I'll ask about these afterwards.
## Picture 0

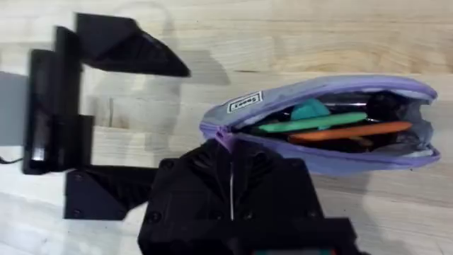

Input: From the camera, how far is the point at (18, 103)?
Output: Close to 20.3 centimetres.
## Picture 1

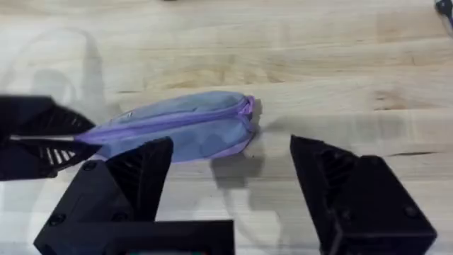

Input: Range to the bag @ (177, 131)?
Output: It's roughly 29.8 centimetres from the lens.
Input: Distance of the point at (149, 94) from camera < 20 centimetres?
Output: No.
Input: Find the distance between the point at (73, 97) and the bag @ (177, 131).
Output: It comes to 22.0 centimetres.
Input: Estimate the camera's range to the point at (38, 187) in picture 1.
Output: Around 40.1 centimetres.
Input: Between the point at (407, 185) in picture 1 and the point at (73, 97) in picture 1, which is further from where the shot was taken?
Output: The point at (73, 97) in picture 1 is the more distant one.
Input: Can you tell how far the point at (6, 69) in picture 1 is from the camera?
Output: 42.8 centimetres from the camera.
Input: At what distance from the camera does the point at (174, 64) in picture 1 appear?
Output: About 38.8 centimetres.
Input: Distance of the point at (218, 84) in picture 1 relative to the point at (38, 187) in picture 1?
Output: Just about 32.3 centimetres.
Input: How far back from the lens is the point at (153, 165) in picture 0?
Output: The camera is 37.4 centimetres from the point at (153, 165) in picture 0.
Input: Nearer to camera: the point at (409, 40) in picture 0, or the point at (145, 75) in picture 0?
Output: The point at (409, 40) in picture 0 is closer.
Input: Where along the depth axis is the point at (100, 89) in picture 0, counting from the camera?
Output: It's 40.9 centimetres away.
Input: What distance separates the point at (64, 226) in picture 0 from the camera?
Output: Looks like 42.2 centimetres.
